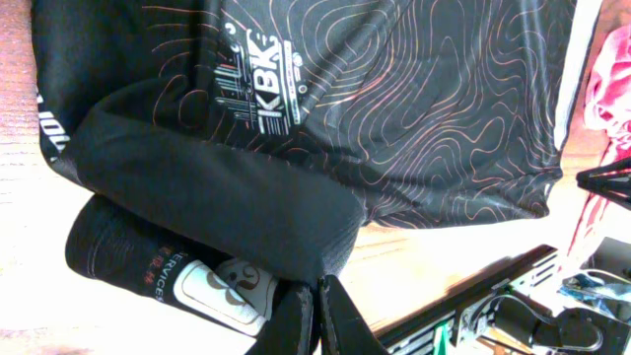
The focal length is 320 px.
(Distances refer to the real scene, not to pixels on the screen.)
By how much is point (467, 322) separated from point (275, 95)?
1.359 feet

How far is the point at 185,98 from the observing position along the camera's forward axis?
19.8 cm

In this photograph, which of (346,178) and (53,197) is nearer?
(53,197)

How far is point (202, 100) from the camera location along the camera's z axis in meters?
0.206

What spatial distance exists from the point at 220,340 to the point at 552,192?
1.922 feet

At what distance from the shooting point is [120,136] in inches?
5.74

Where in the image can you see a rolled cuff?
[158, 266]

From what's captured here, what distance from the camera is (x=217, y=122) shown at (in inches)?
8.52

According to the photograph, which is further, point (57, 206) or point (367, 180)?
point (367, 180)

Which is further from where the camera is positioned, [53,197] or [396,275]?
[396,275]

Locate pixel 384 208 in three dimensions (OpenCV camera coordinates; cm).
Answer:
(6.7, 3.1, 32.9)

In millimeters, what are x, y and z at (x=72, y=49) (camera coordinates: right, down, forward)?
(-127, -67, 164)

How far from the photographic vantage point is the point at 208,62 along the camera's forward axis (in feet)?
0.664

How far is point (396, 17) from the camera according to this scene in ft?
0.934

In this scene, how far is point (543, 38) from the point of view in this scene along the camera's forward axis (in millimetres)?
423

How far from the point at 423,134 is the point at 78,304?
32.7cm

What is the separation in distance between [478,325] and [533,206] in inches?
8.47

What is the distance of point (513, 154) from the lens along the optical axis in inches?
17.68
